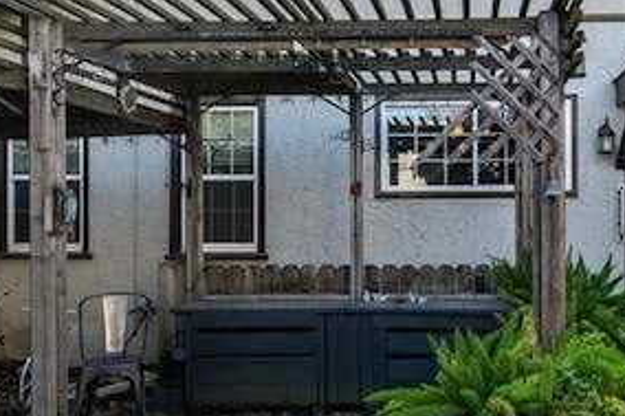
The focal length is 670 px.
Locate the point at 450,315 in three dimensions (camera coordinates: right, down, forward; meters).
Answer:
(1.07, 0.83, 5.00)

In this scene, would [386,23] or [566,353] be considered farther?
[386,23]

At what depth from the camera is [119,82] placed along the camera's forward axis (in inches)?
197

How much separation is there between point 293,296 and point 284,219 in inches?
42.3

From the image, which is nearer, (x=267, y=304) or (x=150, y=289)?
(x=267, y=304)

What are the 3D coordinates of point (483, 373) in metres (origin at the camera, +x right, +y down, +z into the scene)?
(0.77, 0.75, 2.92)

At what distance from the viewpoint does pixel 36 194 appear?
4019 mm

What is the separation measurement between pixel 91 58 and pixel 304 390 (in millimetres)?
2756

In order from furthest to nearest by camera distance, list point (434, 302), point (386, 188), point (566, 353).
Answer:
1. point (386, 188)
2. point (434, 302)
3. point (566, 353)

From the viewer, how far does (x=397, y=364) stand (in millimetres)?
5146

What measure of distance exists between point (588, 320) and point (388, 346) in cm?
171

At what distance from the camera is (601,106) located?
19.1 feet

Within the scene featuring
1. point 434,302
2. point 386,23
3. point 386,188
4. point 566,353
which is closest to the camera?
point 566,353

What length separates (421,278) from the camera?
223 inches

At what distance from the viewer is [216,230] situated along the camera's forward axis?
6.92 meters

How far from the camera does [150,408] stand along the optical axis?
568 cm

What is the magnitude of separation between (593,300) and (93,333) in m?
4.96

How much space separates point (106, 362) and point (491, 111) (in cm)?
346

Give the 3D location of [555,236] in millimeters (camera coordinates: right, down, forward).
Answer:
(1292, 153, 3357)

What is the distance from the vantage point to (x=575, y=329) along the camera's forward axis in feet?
11.9

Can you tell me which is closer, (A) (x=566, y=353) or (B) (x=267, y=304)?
(A) (x=566, y=353)

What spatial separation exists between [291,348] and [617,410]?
302 centimetres

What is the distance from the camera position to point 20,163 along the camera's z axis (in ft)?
24.3
